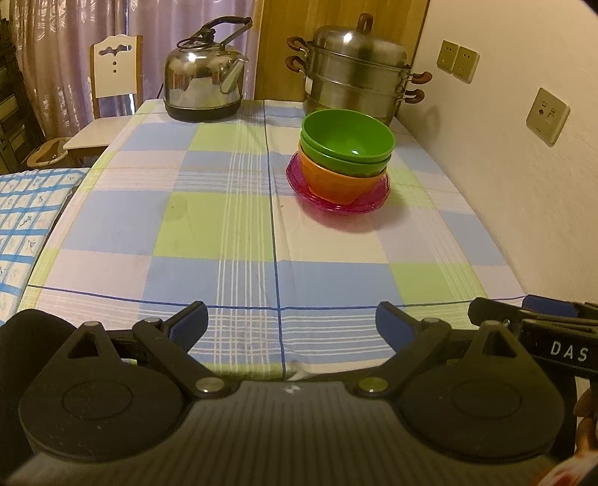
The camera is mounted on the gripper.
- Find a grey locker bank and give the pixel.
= Not in frame.
